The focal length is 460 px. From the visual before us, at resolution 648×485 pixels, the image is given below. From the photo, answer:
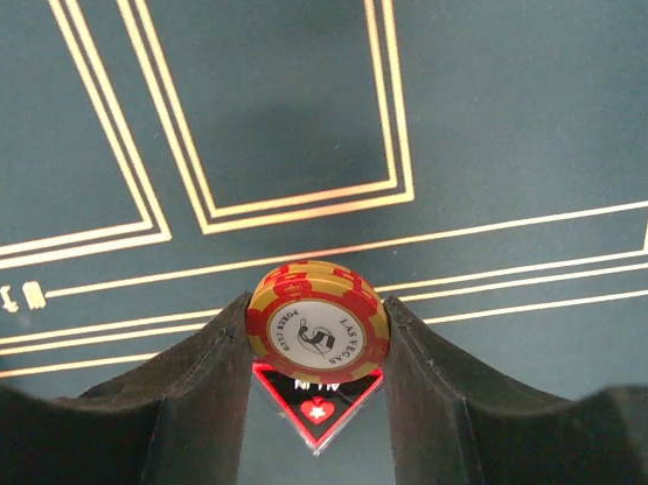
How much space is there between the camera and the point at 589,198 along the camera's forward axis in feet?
0.523

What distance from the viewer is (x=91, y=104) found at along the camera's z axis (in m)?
0.150

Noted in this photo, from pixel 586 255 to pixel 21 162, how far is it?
209mm

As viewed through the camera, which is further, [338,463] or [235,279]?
[338,463]

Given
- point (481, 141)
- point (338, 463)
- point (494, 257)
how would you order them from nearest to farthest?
point (481, 141) < point (494, 257) < point (338, 463)

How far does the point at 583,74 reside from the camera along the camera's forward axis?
14.0 cm

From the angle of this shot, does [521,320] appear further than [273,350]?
Yes

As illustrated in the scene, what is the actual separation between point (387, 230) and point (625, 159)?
0.083 meters

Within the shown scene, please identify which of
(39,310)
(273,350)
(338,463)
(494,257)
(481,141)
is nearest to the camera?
(273,350)

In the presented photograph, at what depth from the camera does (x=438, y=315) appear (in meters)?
0.187

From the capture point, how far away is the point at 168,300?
0.188m

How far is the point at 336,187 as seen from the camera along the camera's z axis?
0.161m

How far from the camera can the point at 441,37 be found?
0.136 metres

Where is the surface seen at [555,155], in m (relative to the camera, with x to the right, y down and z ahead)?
(0.077, -0.029, 0.152)

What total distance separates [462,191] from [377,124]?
0.039 meters

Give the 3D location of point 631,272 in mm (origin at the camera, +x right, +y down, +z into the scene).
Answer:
(117, 11, 173)

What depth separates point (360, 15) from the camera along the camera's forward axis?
13.4 cm

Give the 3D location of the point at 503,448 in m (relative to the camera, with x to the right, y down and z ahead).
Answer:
(0.020, 0.023, 0.051)

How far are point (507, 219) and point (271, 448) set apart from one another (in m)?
0.161

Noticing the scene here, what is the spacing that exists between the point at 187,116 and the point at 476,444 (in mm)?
132

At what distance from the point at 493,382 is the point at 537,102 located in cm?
10.2

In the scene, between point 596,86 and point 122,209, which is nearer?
point 596,86

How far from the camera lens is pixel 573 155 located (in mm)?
152
